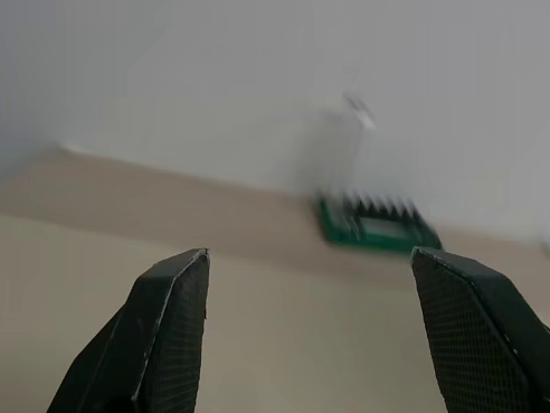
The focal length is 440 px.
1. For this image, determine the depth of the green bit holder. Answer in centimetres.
54.7 cm.
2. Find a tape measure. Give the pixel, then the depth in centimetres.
I can't answer that: there isn't a tape measure in the photo.
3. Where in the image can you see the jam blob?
I can't tell, because I don't see any jam blob.
